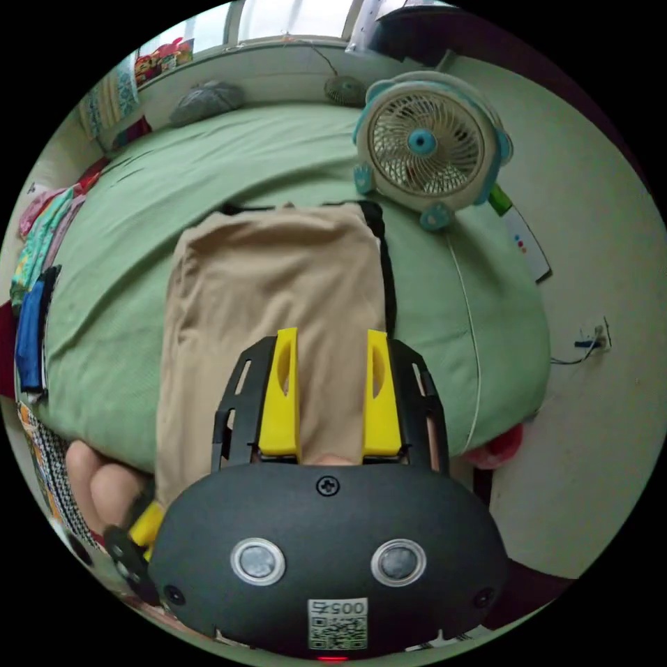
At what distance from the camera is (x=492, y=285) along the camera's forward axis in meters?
0.332

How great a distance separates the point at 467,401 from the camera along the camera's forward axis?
0.267m

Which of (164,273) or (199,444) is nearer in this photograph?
(199,444)

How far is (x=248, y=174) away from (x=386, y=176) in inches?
11.85

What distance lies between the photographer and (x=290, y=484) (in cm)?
4.3

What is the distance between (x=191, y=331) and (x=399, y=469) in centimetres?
24.7

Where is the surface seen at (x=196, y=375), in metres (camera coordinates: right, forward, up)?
(-0.153, 0.184, -0.046)

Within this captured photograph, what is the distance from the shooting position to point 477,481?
0.708 metres

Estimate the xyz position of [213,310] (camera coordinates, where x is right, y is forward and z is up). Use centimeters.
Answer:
(-14.4, 20.9, 2.8)

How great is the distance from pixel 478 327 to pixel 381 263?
8.60 inches

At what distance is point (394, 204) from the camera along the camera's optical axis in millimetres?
357

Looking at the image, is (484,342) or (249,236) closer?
(249,236)

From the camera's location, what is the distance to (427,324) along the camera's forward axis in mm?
286

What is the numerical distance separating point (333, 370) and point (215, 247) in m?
0.216

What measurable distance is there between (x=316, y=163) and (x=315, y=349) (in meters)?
0.410

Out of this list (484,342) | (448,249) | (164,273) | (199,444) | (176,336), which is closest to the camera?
(199,444)

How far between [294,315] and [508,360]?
1.341 ft

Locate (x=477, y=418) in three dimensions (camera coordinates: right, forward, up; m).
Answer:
(0.252, 0.266, -0.146)

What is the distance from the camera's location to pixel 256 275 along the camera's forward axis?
0.228 m

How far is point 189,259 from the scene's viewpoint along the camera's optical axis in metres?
0.210

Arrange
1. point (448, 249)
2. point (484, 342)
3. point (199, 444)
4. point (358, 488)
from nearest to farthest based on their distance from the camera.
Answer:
point (358, 488) → point (199, 444) → point (484, 342) → point (448, 249)

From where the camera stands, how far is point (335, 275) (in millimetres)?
240
